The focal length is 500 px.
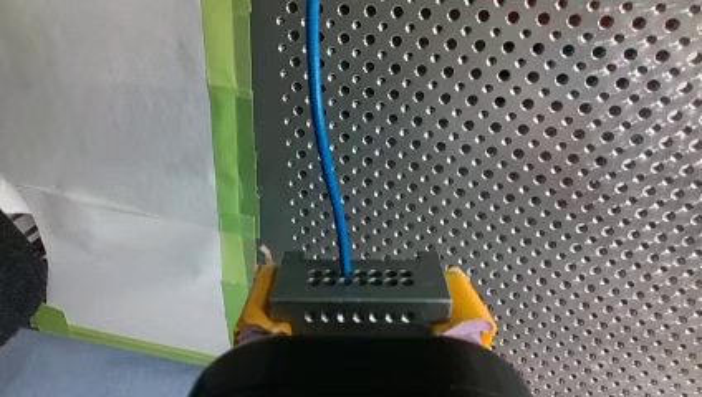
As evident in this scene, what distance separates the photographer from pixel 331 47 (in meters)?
0.385

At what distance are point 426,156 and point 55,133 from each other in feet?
1.256

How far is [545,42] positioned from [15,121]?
0.516 m

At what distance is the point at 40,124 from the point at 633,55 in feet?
1.776

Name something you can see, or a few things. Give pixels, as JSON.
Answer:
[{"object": "dark grey connector", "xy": [361, 288]}, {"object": "blue cable", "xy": [323, 131]}]

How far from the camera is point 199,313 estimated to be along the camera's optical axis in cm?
58.4

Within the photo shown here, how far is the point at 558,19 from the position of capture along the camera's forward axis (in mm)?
339

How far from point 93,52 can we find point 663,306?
54.6cm

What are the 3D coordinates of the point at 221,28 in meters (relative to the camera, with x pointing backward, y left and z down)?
(-0.398, 0.105, -0.146)

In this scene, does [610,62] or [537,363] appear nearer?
[610,62]

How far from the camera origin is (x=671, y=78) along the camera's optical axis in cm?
34.1

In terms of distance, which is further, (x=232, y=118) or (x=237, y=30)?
(x=232, y=118)

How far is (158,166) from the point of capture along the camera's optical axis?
0.493 meters

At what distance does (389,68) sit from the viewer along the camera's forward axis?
0.383m

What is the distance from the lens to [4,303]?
0.578m

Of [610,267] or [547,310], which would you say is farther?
[547,310]

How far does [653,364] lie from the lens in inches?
18.34

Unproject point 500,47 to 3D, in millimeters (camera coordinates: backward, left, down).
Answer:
(-356, -105, -118)
